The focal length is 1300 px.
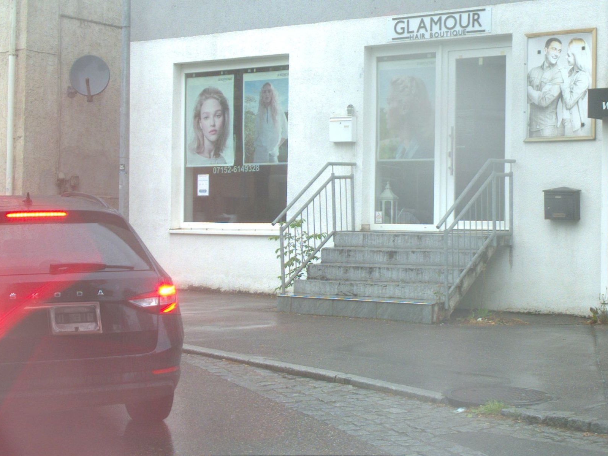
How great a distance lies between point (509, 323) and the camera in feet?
47.2

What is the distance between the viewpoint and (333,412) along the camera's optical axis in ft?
29.7

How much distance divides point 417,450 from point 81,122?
49.2 feet

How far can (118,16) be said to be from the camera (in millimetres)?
22630

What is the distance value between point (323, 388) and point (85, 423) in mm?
3141

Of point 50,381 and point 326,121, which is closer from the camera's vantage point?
point 50,381

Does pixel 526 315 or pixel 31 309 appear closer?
pixel 31 309

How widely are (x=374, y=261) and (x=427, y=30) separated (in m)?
2.98

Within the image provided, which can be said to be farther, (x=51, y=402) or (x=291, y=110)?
(x=291, y=110)

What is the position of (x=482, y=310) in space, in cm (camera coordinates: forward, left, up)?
(1565, -215, -98)

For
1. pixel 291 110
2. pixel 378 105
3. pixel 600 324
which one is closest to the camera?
pixel 600 324

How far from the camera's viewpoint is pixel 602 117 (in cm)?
1481

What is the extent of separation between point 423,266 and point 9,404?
858cm

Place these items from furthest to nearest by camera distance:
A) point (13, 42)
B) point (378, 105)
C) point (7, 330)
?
point (13, 42), point (378, 105), point (7, 330)

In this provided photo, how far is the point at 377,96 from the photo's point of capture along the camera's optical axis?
16739mm

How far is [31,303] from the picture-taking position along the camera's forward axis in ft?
23.7

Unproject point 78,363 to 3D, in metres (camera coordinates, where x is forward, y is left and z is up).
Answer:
(7.25, 1.25, -0.75)

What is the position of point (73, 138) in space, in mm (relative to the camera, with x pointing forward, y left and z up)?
(21697, 3848, 1477)

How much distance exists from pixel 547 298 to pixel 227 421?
7.57 m

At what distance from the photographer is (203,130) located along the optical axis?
18761mm

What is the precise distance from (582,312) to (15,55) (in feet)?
35.6

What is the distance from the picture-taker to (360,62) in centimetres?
1681

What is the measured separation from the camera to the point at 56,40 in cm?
2131
